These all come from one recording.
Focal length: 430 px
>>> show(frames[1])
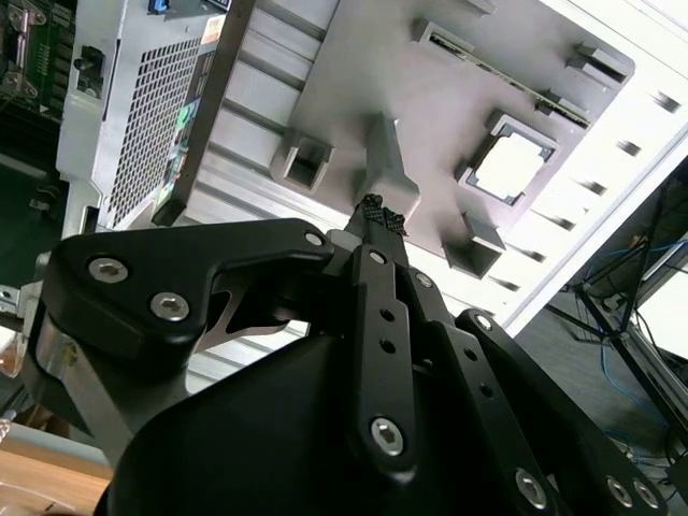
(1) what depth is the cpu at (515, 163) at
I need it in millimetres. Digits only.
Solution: 339
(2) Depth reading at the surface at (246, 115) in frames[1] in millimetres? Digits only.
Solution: 349
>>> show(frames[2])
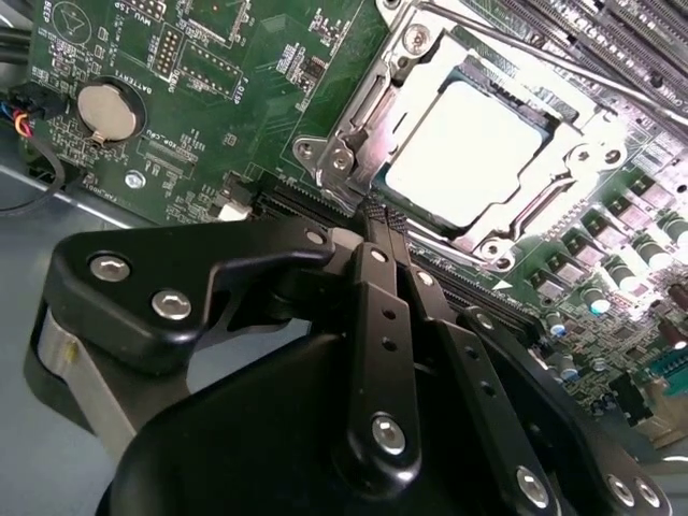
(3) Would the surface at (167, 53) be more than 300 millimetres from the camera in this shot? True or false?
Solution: false
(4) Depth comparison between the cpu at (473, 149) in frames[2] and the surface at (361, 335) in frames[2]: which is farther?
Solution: cpu at (473, 149) in frames[2]
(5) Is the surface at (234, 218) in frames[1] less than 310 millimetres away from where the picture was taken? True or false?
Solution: false
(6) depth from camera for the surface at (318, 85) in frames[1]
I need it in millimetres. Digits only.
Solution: 330
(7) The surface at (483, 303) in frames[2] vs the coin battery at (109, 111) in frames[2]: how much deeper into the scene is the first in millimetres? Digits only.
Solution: 40
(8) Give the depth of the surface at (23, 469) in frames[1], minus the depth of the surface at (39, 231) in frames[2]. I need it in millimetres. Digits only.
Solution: 627
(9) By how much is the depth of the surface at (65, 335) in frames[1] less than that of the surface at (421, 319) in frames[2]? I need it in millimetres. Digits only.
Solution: 31
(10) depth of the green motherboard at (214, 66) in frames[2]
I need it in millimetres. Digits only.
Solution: 141
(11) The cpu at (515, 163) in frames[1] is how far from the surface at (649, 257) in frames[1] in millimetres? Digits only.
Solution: 1079
